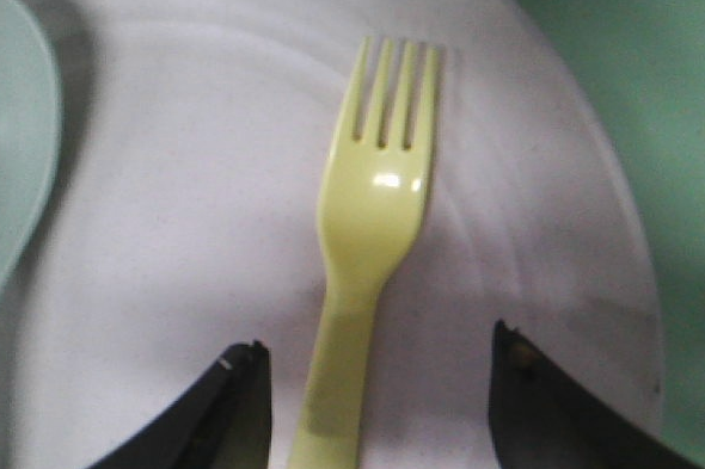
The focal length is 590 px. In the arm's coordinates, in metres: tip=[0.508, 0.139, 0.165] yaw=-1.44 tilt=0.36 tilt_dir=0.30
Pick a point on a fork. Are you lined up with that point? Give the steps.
Fork: pixel (373, 197)
Spot straight below the gripper: (387, 349)
Gap right in the picture ≈ -0.002 m
Gap up in the picture ≈ 0.039 m
Picture right, in the arm's axes = (cos(yaw), sin(yaw)) = (cos(-1.44), sin(-1.44)) = (0.130, -0.991)
Picture up, in the arm's axes = (-sin(yaw), cos(yaw)) = (0.991, 0.130)
Move = gap right × picture right + gap up × picture up = -0.002 × (0.130, -0.991) + 0.039 × (0.991, 0.130) = (0.038, 0.007) m
New position = tip + move = (0.508, 0.139) + (0.038, 0.007) = (0.546, 0.146) m
Distance to move = √(0.038² + 0.007²) = 0.039 m
Lined up (within 0.02 m)? 0.039 ≥ 0.02, so no
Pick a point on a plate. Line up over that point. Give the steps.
Plate: pixel (214, 56)
Spot straight below the gripper: (387, 349)
Gap right in the picture ≈ -0.043 m
Gap up in the picture ≈ 0.075 m
Picture right, in the arm's axes = (cos(yaw), sin(yaw)) = (cos(-1.44), sin(-1.44)) = (0.130, -0.991)
Picture up, in the arm's axes = (-sin(yaw), cos(yaw)) = (0.991, 0.130)
Move = gap right × picture right + gap up × picture up = -0.043 × (0.130, -0.991) + 0.075 × (0.991, 0.130) = (0.069, 0.052) m
New position = tip + move = (0.508, 0.139) + (0.069, 0.052) = (0.577, 0.191) m
Distance to move = √(0.069² + 0.052²) = 0.086 m
Lined up already (within 0.02 m)? 0.086 ≥ 0.02, so no
